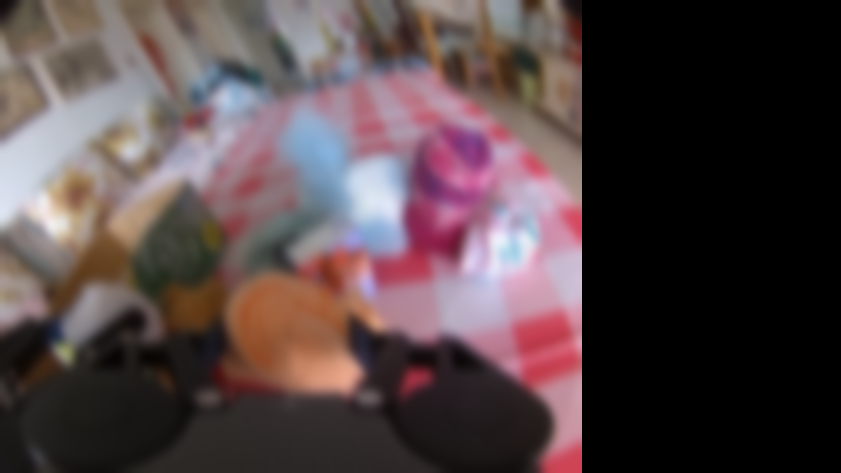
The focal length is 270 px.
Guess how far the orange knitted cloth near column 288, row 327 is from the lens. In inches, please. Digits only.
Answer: 4
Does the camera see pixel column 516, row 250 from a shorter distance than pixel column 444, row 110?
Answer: Yes
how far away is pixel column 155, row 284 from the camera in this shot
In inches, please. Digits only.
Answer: 9
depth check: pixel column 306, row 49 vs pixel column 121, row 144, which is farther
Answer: pixel column 306, row 49
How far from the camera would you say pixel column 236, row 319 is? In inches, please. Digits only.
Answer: 4
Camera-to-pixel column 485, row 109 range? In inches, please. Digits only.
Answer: 45
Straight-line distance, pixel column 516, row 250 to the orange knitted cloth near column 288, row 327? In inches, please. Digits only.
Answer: 7
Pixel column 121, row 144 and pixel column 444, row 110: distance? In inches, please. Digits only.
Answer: 53
